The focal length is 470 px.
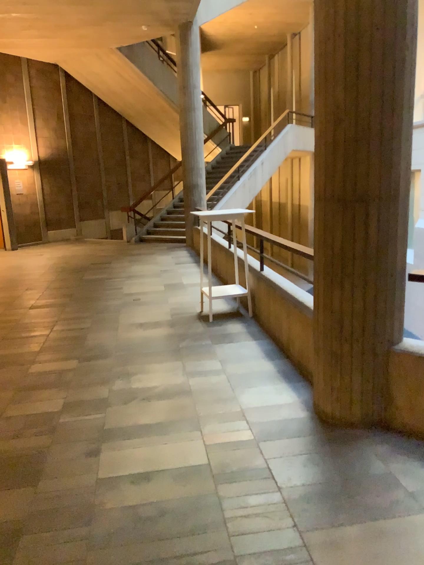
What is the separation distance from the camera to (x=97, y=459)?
261 cm

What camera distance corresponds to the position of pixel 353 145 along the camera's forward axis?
99.4 inches

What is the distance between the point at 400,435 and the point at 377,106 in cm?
187

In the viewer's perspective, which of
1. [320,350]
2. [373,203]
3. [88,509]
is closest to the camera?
[88,509]

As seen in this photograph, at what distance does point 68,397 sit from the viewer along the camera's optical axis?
11.1 ft

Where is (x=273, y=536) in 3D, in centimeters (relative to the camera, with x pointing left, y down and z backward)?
(-27, 112, -201)

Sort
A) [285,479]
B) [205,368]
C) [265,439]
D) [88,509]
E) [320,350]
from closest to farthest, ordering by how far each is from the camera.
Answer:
[88,509]
[285,479]
[265,439]
[320,350]
[205,368]

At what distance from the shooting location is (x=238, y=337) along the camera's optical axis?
4551 millimetres

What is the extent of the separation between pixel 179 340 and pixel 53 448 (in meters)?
1.92

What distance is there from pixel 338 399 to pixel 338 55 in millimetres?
1977

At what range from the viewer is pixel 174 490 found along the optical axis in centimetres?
232

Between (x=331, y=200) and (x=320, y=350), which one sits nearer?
(x=331, y=200)

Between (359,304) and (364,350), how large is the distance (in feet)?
0.94

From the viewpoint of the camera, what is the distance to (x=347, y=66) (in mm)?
2479

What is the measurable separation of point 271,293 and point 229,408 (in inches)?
60.5

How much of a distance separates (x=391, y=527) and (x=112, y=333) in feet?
10.8

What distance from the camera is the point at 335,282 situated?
273 centimetres

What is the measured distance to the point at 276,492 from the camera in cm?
228

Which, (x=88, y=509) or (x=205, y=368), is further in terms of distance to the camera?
(x=205, y=368)

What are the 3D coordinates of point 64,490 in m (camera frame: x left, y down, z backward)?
(0.74, 1.08, -2.36)

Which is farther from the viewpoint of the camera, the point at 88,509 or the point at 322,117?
the point at 322,117

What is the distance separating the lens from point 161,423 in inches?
117

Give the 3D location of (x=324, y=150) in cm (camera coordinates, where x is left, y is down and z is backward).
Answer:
(-64, -72, -264)
